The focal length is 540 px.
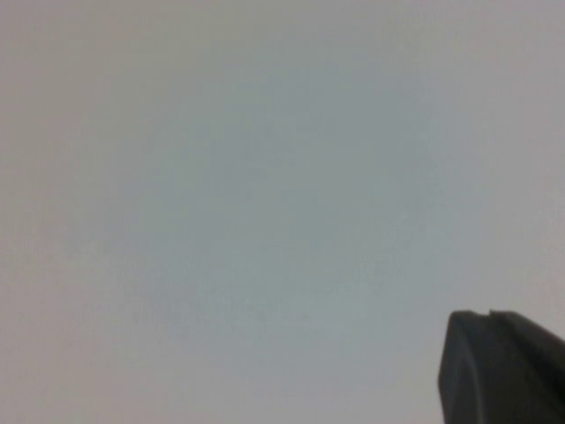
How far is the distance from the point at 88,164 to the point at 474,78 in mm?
285

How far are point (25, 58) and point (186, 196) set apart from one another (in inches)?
5.91

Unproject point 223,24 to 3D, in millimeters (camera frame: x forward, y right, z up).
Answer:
(386, -41, 132)

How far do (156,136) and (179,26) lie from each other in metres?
0.079

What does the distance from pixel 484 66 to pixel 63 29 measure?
29.9cm

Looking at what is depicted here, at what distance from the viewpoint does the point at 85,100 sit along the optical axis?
0.398 metres

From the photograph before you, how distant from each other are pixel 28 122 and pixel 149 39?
108 mm

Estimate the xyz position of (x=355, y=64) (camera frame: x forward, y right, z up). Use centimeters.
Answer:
(38.7, 5.2, 10.4)

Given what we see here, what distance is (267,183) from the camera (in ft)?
1.316

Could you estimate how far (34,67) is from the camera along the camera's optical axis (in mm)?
396

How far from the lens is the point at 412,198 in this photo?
0.400 m

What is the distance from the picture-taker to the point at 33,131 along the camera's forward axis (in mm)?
402

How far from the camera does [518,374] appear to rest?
0.288ft

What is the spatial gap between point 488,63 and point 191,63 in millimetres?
209

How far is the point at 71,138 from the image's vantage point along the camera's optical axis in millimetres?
402

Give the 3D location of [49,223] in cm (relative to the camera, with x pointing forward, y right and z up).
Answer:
(41.2, -17.5, -0.8)

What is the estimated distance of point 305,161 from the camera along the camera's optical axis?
1.305 feet

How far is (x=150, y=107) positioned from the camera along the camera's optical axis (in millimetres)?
396
